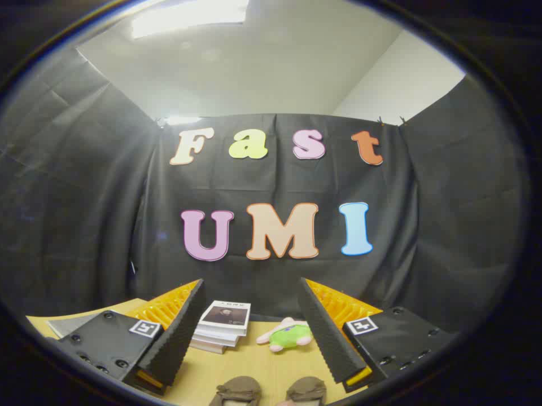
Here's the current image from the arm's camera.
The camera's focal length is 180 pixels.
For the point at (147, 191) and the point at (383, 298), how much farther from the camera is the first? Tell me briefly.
Something like 9.7 in.
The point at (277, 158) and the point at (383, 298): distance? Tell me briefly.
It comes to 44.3 in.
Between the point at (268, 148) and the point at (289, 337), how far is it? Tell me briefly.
Best guess: 43.4 in.
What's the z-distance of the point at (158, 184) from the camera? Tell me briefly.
It's 40.6 in away.
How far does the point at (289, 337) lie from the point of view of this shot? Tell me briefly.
16.5 in.
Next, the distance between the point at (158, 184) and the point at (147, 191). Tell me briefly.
Looks like 3.6 in.
